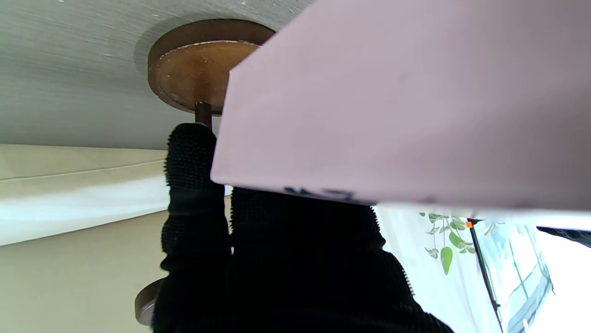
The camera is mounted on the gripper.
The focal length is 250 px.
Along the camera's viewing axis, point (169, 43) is 158 mm out.
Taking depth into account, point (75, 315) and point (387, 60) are 434 mm apart.
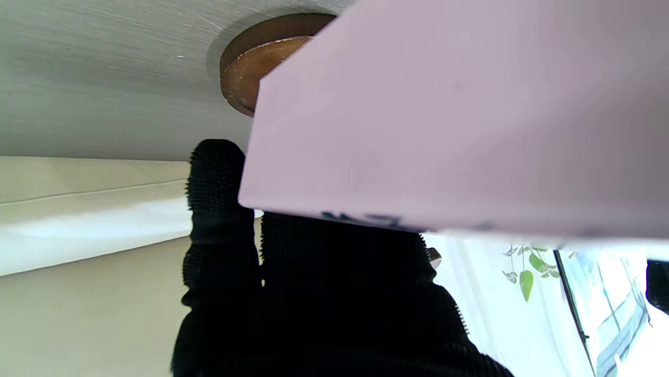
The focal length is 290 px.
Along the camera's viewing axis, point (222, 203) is 98 mm out.
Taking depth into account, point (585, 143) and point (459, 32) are 34 mm apart.
